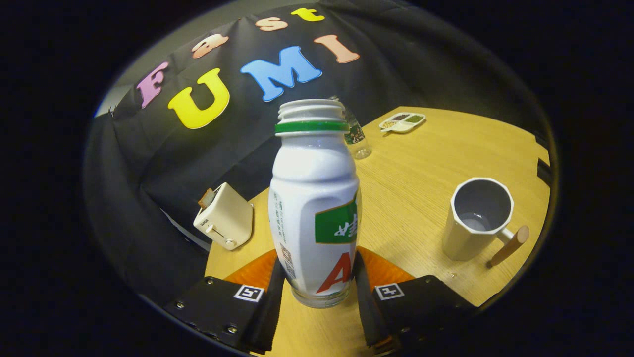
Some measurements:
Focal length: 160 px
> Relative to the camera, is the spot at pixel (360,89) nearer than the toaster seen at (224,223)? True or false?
False
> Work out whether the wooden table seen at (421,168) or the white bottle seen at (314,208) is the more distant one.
The wooden table
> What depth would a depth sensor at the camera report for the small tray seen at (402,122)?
547 mm
